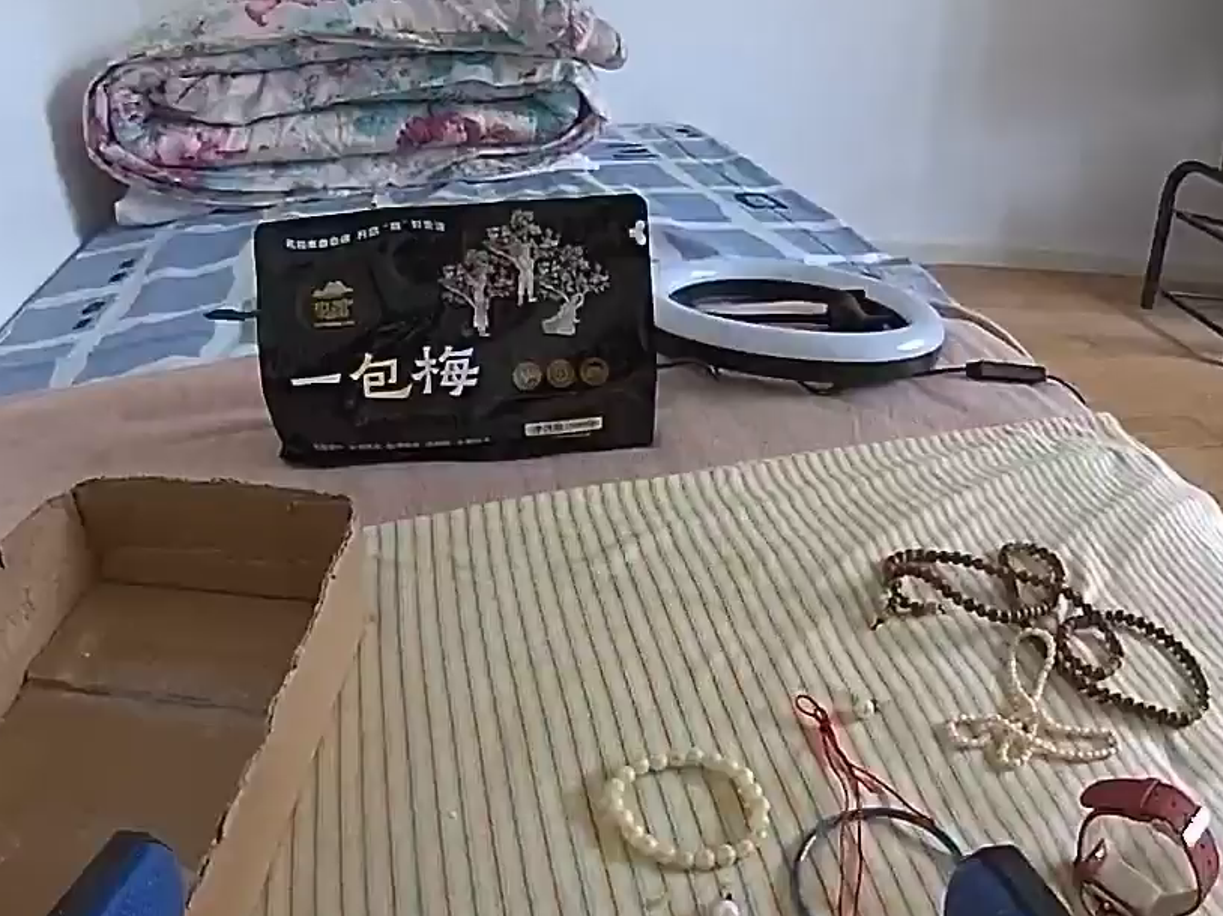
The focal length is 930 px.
Placing ten identical items end to end, which would make the longer row: ten of the black snack bag near (413,331) or the red-strap watch? -> The black snack bag
Relative to the red-strap watch, is steering to the left a move toward or away from it? -> Away from
Could the robot's hand more easily wrap fully around the red-strap watch than around the black snack bag near (413,331)? -> Yes
Suppose the picture is shown in a mirror. Does the red-strap watch then appear on the right? -> No
With 12 o'clock as straight ahead, which is closer to the direction of the black snack bag near (413,331) for a viewer at the camera looking where it looks: 3 o'clock or 9 o'clock? -> 9 o'clock
